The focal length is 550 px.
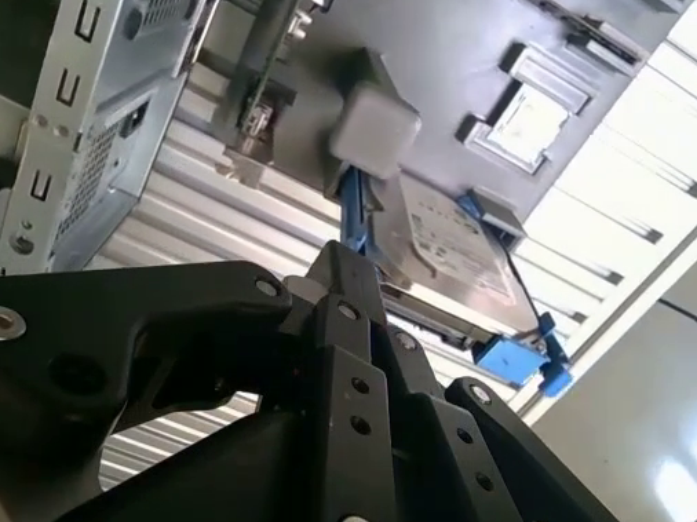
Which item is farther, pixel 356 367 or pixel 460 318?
pixel 460 318

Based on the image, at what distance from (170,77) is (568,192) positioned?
0.268 metres

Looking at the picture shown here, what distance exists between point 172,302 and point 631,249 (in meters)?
0.394

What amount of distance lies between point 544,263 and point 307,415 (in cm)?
35.8

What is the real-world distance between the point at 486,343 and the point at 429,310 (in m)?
0.034

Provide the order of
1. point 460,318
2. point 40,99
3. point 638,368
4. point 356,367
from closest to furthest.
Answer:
point 356,367, point 40,99, point 460,318, point 638,368

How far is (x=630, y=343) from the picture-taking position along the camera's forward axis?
55.03 inches

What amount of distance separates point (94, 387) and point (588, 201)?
0.380m

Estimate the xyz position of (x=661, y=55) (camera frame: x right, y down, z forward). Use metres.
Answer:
(0.189, -0.124, 0.341)

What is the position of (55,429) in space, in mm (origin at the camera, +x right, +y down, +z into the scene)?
(-35, 20, 62)

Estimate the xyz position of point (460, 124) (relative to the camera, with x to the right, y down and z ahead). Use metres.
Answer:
(0.070, -0.085, 0.350)

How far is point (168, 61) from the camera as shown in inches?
10.41

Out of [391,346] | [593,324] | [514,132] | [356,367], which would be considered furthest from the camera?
[593,324]

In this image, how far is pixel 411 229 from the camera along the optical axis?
28.5 cm

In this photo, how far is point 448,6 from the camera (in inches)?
12.48

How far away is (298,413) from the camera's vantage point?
0.088m

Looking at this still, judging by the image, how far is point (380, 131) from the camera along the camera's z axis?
0.694 ft

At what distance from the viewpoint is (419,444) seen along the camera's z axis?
91mm

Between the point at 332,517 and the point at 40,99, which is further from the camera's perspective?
the point at 40,99

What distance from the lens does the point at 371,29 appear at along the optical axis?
322 mm

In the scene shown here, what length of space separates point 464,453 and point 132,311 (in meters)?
0.056

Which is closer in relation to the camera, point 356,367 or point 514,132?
point 356,367

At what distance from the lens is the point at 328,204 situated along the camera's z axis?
15.00 inches
